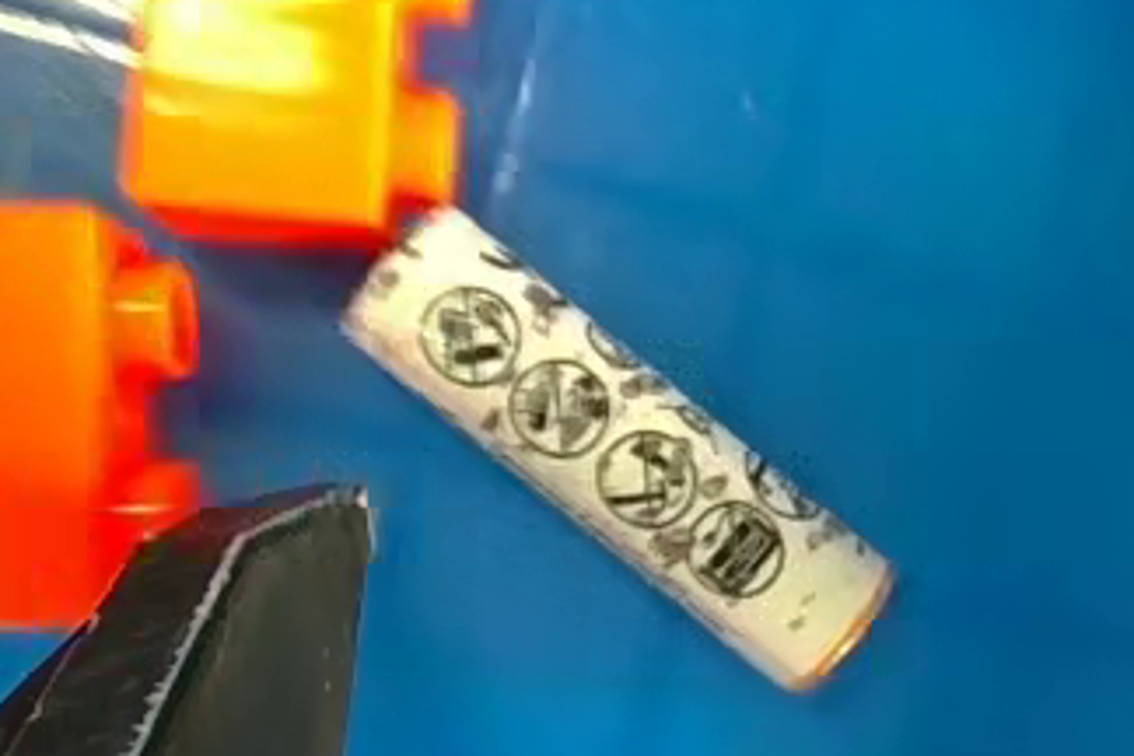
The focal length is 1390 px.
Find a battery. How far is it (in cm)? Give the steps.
Position in the image: (449, 313)
Endpoints: (381, 256), (856, 643)
Apparent size = sqrt((856 - 381)^2 + (643 - 256)^2) = 613 px
Real size: about 5.0 cm
Distance from the camera = focal length * real size / apparent size = 1390 * 5.0 / 613 = 11.3 cm
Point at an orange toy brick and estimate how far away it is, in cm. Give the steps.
Position in the image: (278, 124)
Endpoints: (141, 7), (406, 31)
Apparent size = sqrt((406 - 141)^2 + (31 - 7)^2) = 266 px
Real size: about 2.0 cm
Distance from the camera = focal length * real size / apparent size = 1390 * 2.0 / 266 = 10.5 cm
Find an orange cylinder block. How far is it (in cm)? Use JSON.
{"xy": [78, 323], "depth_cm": 9.9}
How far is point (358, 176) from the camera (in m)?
0.104
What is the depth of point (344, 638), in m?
0.104
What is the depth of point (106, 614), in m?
0.074
